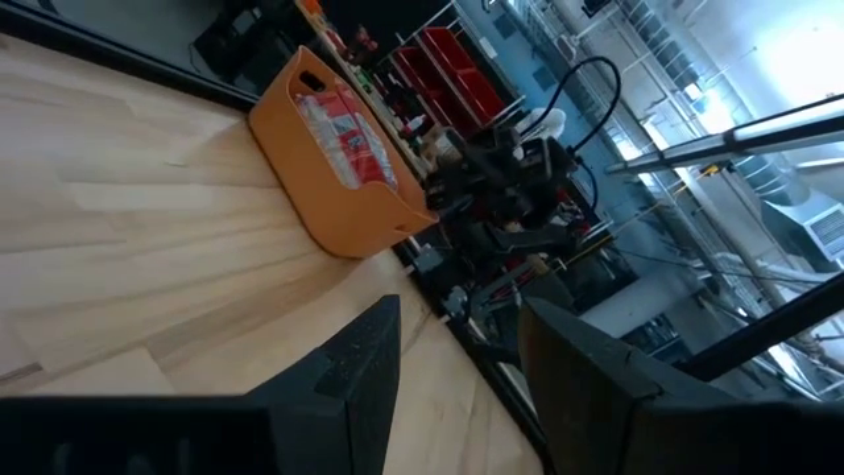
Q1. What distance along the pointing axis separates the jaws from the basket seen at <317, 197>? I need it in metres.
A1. 0.411 metres

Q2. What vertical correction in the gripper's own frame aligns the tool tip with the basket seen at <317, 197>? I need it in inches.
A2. 2.8 inches down

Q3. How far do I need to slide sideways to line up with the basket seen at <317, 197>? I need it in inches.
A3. 5.6 inches left

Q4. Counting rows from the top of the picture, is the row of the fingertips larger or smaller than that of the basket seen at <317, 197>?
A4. larger

